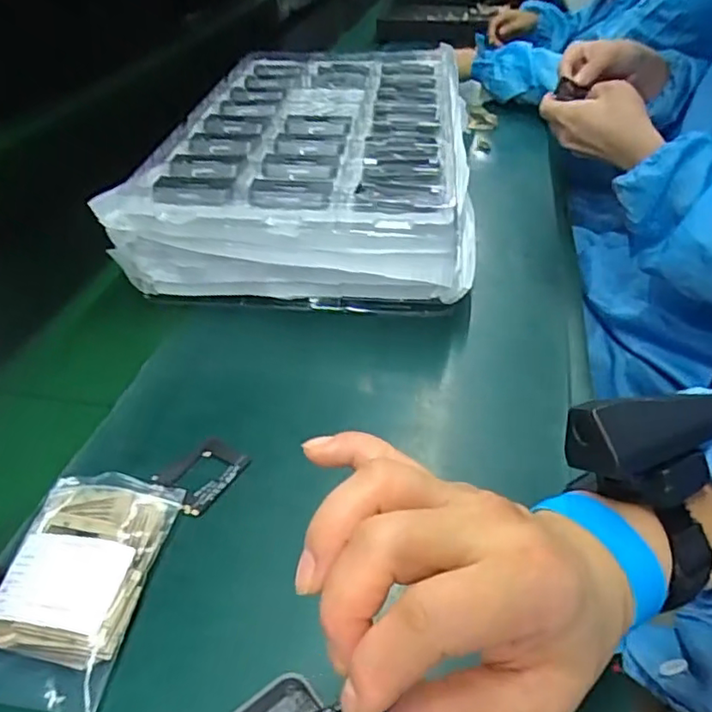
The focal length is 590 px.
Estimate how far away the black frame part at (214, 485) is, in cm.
40.5
